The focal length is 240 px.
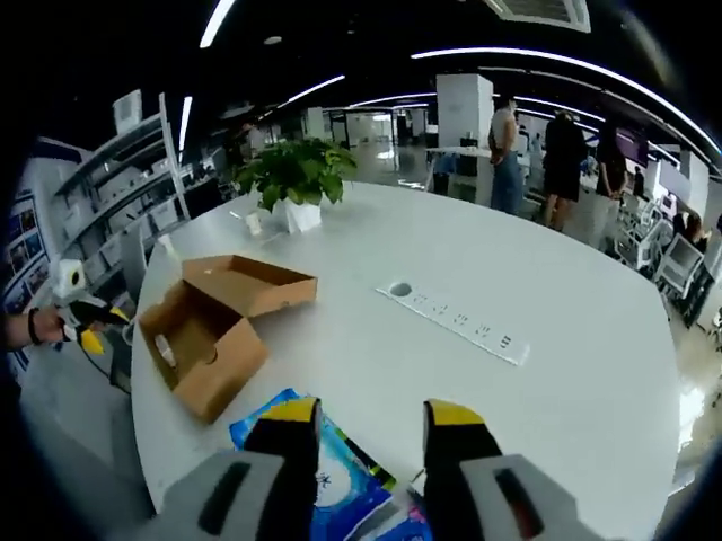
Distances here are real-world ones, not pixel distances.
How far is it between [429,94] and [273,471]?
662.6cm

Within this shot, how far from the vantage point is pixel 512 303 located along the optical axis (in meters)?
0.391

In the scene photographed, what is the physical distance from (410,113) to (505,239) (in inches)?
244.53

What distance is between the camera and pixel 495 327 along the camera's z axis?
0.354 metres

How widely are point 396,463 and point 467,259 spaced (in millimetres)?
448

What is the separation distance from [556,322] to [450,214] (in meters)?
0.522

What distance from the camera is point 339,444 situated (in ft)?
0.685

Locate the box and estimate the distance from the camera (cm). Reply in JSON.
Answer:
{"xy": [209, 338], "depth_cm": 38.1}

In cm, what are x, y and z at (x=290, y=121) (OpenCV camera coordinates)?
(-213.6, -448.5, 484.3)

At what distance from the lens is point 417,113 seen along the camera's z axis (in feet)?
15.623

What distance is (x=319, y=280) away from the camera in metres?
0.505

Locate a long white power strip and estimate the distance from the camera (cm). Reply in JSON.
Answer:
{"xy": [457, 325], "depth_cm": 36.8}

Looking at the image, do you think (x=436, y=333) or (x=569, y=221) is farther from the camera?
(x=569, y=221)

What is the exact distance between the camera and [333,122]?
5.198 m

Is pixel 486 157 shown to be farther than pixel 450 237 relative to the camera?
Yes

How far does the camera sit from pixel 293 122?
16.060ft

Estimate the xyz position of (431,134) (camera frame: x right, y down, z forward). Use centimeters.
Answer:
(147.1, -382.4, 478.2)

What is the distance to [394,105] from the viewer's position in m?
4.887

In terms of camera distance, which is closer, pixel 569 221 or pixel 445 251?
pixel 445 251
